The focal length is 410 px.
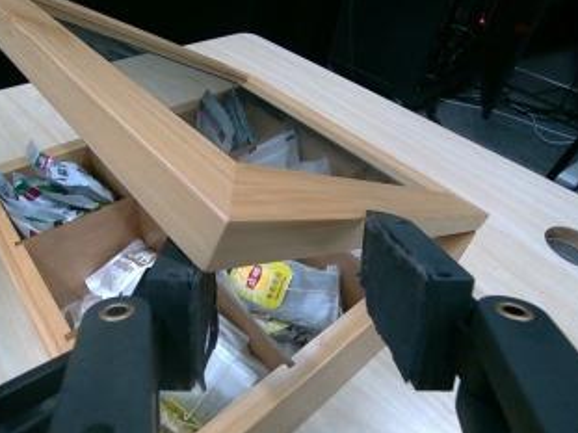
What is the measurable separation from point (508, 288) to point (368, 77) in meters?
1.621

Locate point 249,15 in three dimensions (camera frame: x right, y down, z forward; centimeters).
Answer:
(-14.9, -75.6, 150.6)

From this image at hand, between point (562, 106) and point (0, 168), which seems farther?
point (562, 106)

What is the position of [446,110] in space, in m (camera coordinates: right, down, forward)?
(0.722, -0.488, 1.922)

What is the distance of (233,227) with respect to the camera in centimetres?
7.1

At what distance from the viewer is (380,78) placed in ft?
5.827

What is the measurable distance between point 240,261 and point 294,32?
5.550 ft

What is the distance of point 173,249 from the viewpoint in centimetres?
7.8

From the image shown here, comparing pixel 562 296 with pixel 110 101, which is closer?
pixel 110 101

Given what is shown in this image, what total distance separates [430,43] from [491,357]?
1755 mm

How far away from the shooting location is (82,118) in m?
0.099

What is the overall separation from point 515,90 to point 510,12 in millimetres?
422

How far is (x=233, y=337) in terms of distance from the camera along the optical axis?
195 millimetres

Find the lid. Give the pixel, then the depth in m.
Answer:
(279, 210), 0.083 m

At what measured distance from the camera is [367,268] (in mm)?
97

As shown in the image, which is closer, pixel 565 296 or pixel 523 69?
pixel 565 296

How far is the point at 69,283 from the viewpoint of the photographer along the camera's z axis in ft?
0.797

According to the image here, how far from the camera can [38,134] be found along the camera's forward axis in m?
0.397
